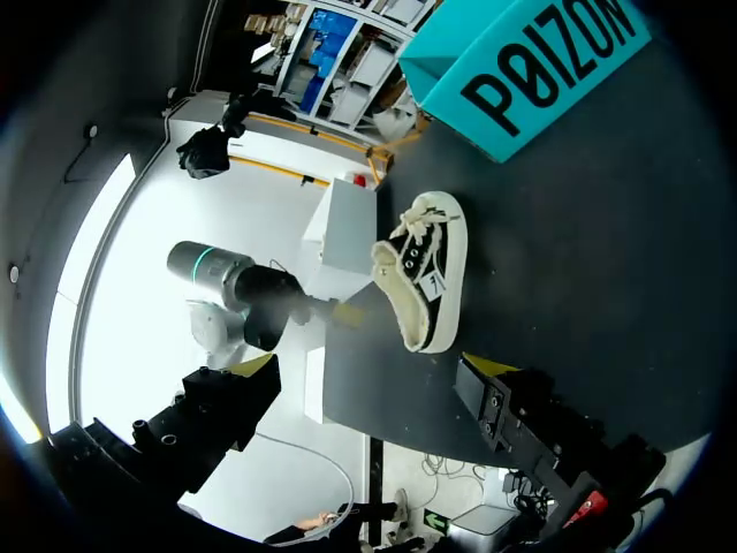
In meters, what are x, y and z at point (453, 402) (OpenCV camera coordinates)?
(0.115, 0.178, 0.289)

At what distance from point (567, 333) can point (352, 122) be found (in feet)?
8.18

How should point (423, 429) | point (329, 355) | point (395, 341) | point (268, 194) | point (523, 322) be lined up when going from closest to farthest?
point (523, 322), point (423, 429), point (395, 341), point (329, 355), point (268, 194)

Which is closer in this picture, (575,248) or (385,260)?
(575,248)

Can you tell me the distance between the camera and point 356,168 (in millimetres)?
2343

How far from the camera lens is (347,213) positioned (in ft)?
2.07

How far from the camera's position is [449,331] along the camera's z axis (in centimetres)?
32.2

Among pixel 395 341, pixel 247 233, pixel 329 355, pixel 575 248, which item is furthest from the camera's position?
pixel 247 233

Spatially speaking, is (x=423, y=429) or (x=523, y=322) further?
(x=423, y=429)

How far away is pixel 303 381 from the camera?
1549mm

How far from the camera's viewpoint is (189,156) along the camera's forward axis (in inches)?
45.61

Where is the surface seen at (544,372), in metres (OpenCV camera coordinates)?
(0.181, 0.103, 0.190)

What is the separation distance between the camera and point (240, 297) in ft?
1.06

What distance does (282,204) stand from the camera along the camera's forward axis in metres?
1.97

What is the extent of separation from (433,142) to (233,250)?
1.67 meters

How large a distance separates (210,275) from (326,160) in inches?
87.86

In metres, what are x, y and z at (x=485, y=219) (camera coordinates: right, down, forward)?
(0.165, -0.078, 0.316)

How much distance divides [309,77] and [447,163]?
2628 mm

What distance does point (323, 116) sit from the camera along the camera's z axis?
6.998 feet

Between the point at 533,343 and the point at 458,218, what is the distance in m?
0.21

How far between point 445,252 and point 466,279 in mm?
50

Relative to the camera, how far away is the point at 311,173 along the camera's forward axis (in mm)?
2342
